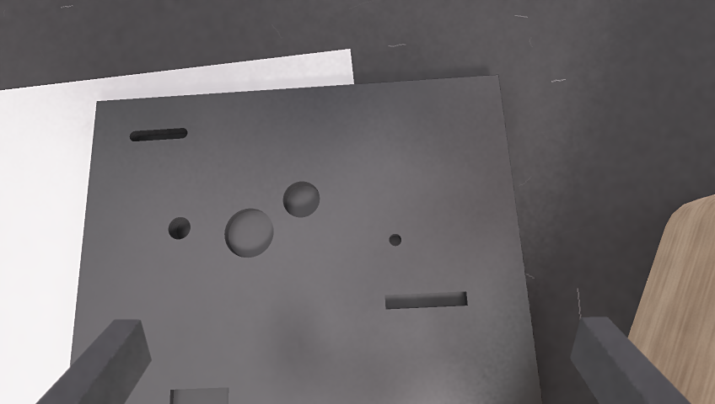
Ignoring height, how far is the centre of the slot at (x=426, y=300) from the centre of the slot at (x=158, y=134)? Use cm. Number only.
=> 15.0
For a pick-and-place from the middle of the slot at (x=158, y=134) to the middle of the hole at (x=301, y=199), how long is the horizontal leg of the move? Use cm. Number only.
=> 7.9
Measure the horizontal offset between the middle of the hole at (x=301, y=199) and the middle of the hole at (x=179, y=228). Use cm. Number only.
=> 5.8
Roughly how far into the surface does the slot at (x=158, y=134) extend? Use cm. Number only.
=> 0.7
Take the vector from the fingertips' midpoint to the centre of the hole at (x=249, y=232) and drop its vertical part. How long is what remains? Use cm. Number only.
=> 6.6
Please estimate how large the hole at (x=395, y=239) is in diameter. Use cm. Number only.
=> 0.6
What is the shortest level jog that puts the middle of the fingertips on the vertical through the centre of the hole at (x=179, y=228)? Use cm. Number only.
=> 9.6
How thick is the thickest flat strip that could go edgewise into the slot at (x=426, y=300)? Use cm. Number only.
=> 0.6
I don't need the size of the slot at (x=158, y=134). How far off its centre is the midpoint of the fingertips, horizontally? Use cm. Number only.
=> 13.4
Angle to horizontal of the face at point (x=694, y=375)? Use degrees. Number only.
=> 90
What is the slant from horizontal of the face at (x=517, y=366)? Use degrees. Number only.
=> 0
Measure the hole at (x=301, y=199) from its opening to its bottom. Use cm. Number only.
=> 0.8
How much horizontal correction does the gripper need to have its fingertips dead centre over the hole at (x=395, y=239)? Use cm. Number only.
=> 3.5
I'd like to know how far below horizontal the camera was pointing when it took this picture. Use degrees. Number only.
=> 77
